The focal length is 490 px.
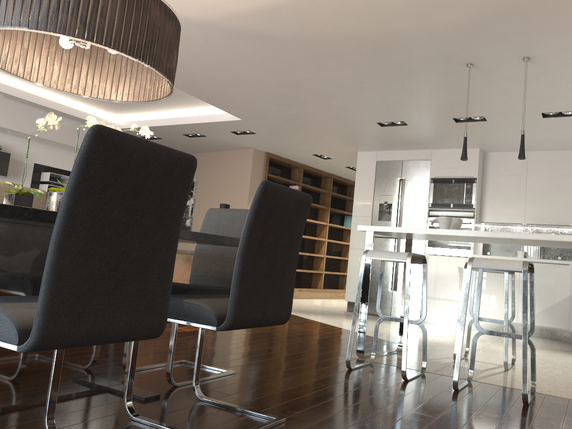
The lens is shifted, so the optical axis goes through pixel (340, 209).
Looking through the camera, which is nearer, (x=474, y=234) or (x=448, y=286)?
(x=474, y=234)

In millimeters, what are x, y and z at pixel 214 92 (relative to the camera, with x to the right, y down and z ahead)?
(-1432, -1335, 5598)

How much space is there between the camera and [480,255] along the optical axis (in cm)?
671

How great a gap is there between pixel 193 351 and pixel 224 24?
252 cm

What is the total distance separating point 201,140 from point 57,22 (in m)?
6.36

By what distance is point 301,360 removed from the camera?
11.2 feet

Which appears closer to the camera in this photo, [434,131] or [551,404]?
[551,404]

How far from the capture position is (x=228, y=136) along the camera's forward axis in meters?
7.60

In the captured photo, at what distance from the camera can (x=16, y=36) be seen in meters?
1.87

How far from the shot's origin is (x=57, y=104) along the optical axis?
6.99 m

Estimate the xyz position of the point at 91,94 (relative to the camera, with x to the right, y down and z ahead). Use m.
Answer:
(-1.27, -0.59, 2.51)

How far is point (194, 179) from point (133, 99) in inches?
264

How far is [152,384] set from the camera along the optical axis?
8.04ft

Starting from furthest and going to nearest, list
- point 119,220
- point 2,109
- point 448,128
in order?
point 2,109
point 448,128
point 119,220

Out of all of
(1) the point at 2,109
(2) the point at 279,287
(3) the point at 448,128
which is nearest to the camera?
(2) the point at 279,287

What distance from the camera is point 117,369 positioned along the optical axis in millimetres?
2335

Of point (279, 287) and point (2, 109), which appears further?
point (2, 109)

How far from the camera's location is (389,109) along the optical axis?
18.4 feet

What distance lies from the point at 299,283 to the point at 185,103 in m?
4.26

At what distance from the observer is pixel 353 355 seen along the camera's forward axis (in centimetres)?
377

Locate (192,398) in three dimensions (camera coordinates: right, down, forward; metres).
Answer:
(-0.69, 0.88, 2.28)

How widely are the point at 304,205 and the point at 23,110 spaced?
255 inches

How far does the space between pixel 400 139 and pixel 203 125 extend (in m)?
2.84
